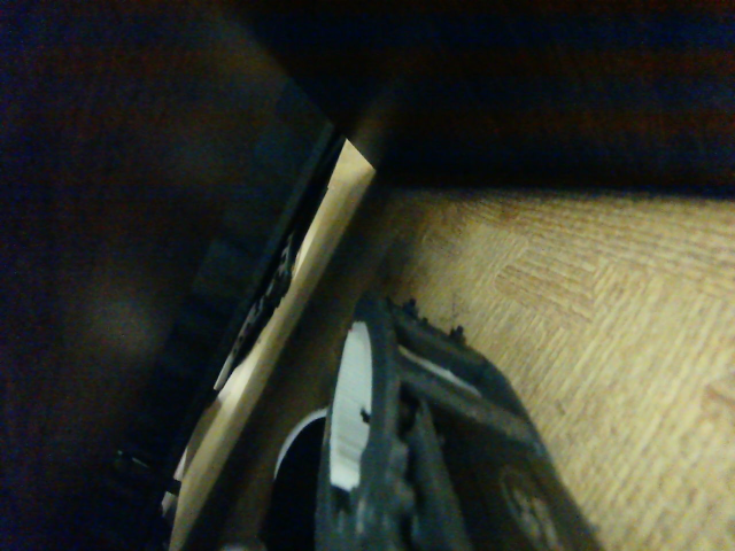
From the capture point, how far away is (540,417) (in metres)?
0.07
